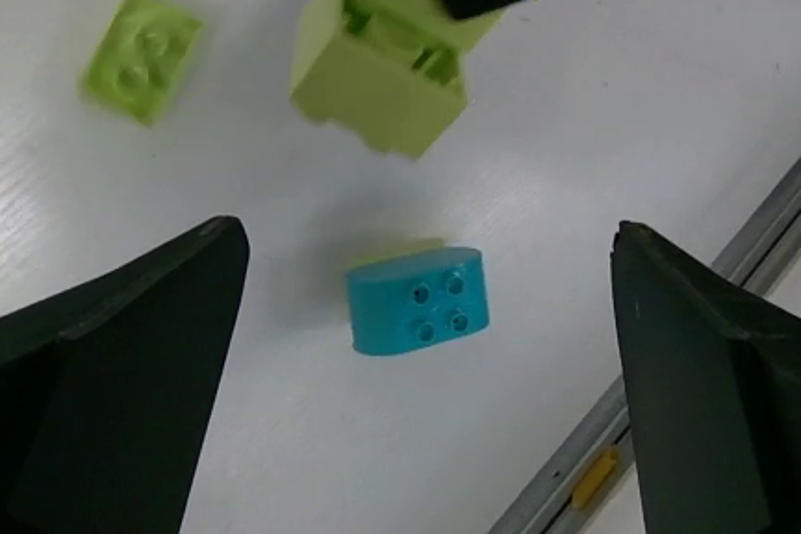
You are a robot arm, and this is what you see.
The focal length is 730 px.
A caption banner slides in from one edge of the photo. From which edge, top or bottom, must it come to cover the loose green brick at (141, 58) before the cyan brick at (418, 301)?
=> top
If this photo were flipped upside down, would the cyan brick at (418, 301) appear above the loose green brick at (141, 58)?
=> yes
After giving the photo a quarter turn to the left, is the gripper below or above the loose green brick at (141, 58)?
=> above
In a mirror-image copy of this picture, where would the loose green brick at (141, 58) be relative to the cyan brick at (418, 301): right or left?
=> right
